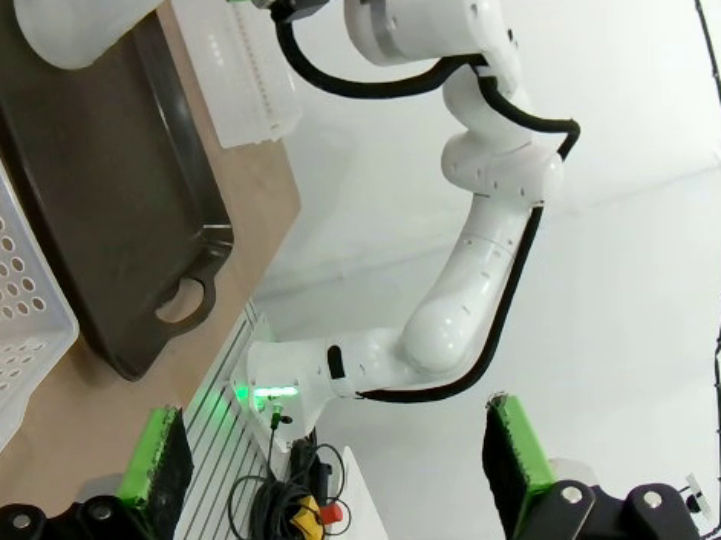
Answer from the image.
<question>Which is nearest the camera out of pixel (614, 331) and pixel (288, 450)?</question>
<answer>Pixel (288, 450).</answer>
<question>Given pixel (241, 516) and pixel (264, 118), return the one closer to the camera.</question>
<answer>Pixel (264, 118).</answer>
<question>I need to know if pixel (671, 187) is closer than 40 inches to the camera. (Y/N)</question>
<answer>N.</answer>
